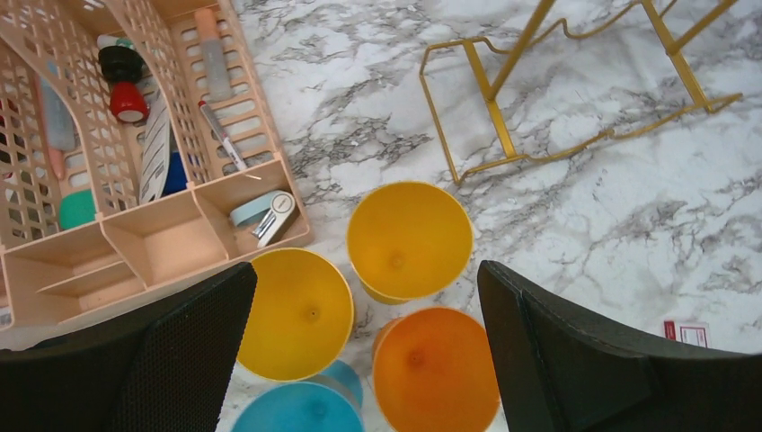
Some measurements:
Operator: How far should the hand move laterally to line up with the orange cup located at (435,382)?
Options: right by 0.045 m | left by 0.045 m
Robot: right by 0.045 m
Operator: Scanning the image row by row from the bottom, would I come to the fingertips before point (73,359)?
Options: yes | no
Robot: no
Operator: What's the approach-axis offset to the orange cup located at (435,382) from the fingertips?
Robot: 0.011 m.
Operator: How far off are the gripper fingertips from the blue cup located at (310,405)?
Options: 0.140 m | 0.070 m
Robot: 0.140 m
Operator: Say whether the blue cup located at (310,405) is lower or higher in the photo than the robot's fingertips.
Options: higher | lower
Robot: lower
